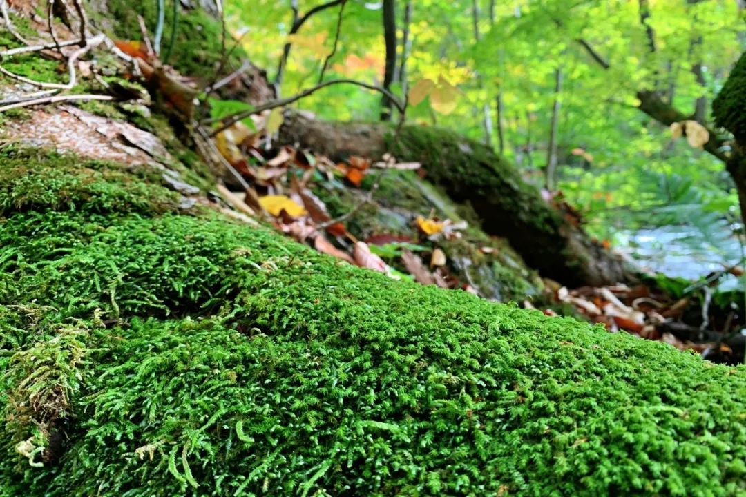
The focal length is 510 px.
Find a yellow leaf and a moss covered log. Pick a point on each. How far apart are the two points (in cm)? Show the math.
Yellow leaf: at (281, 206), depth ≈ 60.4 cm
Moss covered log: at (481, 191), depth ≈ 97.3 cm
Gap in the image plane ≈ 32.1 cm
Depth gap = 97.3 − 60.4 = 36.9 cm
Distance = √(gap in the image plane² + depth gap²) = √(32.1² + 36.9²) = 48.9 cm
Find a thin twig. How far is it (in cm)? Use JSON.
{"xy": [294, 100], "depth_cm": 58.9}
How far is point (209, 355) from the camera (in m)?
0.297
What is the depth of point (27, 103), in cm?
43.0
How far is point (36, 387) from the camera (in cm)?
27.7
